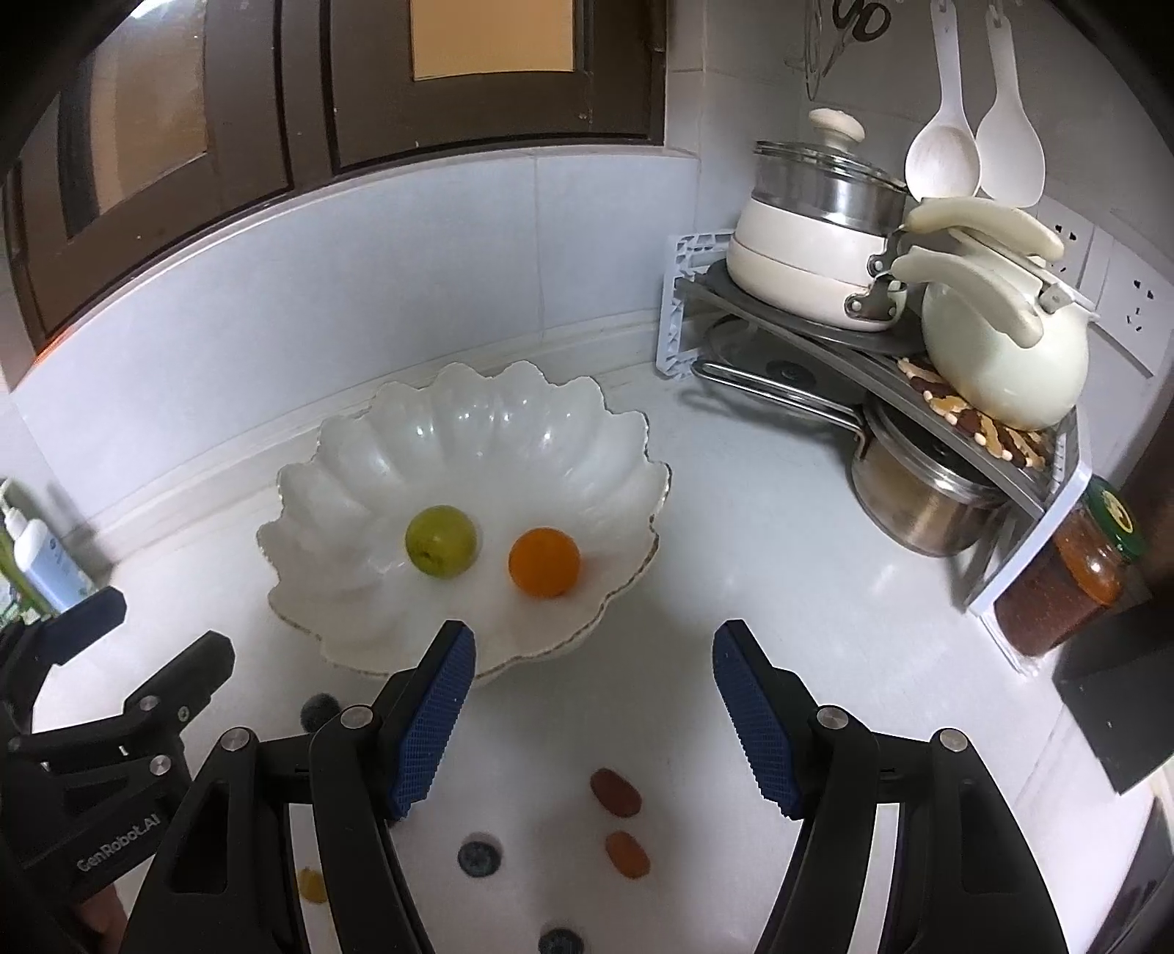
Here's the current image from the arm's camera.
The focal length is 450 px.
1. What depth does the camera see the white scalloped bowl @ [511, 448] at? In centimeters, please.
The camera is 37.7 cm from the white scalloped bowl @ [511, 448].
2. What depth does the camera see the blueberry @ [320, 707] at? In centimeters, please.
The camera is 21.5 cm from the blueberry @ [320, 707].
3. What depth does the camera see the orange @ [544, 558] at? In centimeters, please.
The camera is 27.4 cm from the orange @ [544, 558].
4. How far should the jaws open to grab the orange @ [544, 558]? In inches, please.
I'd put it at 1.8 in.
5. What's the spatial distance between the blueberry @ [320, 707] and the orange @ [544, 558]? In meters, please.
The distance is about 0.171 m.
